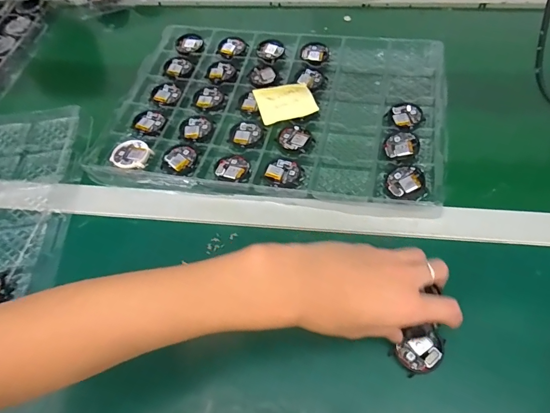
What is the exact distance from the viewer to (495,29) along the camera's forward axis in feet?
1.981

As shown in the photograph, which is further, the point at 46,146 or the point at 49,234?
the point at 46,146

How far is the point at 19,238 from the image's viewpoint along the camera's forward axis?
0.464m

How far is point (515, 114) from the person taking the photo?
60.8cm

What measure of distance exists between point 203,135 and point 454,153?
0.459 m

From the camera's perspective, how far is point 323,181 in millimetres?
447

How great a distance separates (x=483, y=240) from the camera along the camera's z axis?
0.378 metres

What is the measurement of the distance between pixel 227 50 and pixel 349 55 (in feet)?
0.634

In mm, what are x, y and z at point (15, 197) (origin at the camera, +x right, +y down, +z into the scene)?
(-321, -10, 502)

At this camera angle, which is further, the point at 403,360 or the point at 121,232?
the point at 121,232

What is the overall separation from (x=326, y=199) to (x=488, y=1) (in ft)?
1.590

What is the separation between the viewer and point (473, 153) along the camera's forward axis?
654 millimetres

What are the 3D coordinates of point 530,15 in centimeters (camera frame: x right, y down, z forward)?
(42.3, -31.4, 58.1)

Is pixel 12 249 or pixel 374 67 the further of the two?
pixel 374 67

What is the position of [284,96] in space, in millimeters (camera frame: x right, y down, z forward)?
(16, -153, 523)

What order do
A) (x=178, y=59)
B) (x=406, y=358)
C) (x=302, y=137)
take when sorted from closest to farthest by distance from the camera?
1. (x=406, y=358)
2. (x=302, y=137)
3. (x=178, y=59)

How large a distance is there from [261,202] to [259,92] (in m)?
0.185

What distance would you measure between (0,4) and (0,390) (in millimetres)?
792

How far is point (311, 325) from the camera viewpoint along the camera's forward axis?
248mm

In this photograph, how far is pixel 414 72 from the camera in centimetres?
53.4

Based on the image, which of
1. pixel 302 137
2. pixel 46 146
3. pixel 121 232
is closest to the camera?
pixel 121 232

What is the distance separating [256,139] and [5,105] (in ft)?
1.543

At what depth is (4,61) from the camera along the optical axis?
658 millimetres
